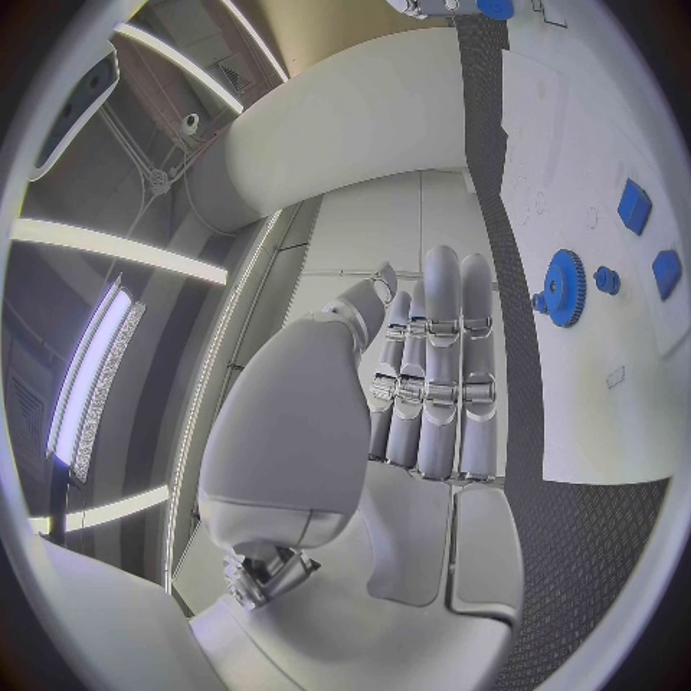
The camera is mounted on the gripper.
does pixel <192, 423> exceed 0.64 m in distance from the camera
Yes.

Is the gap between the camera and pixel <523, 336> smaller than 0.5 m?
Yes.

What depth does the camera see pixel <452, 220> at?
Around 1.10 m.

